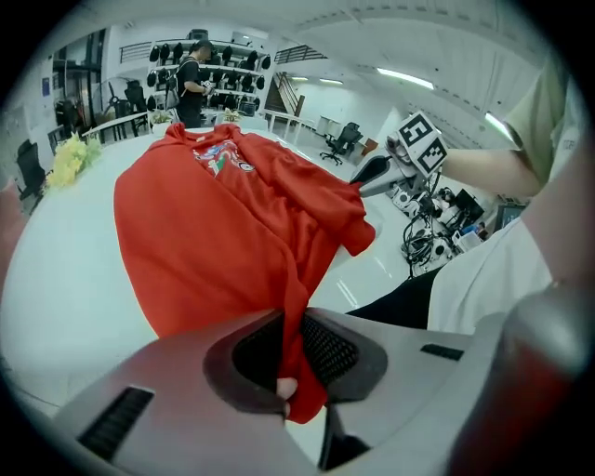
Of the surface at <382, 201> and the surface at <327, 218>, which is a longer way from the camera? Use a full sentence.

Between the surface at <382, 201> and the surface at <327, 218>, the one lying at greater depth is the surface at <382, 201>.

camera distance: the surface at <405, 169> less than the surface at <279, 138>?

Yes.

Which sits closer to the camera, the surface at <384, 183> or the surface at <385, 204>, in this frame? Use a full sentence.

For the surface at <384, 183> versus the surface at <385, 204>, closer to the camera is the surface at <384, 183>.

Distance of the surface at <394, 168> from the lens? Use a full sentence.

The surface at <394, 168> appears at a camera distance of 210 millimeters.

Between the surface at <394, 168> and the surface at <279, 138>, what's the distance? Use a full sentence.

The straight-line distance between the surface at <394, 168> and the surface at <279, 138> is 467 millimeters.

distance the surface at <384, 183> and the surface at <327, 218>
Reply in plain English.

Straight-line distance, the surface at <384, 183> to the surface at <327, 218>: 147 millimeters.

What's the straight distance from the surface at <382, 201> over to the surface at <405, 169>? Use a full sentence.

The actual distance between the surface at <382, 201> and the surface at <405, 169> is close to 3238 millimeters.

